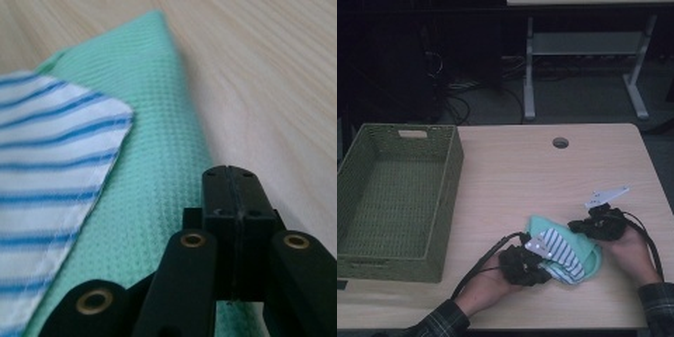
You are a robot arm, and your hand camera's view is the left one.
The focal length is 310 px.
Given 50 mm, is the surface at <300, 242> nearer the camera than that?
Nope.
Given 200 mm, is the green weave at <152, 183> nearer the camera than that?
Yep.
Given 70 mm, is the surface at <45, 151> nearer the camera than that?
Nope.
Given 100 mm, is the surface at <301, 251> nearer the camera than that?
Yep.
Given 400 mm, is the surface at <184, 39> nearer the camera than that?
Yep.
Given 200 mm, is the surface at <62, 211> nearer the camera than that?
Yep.
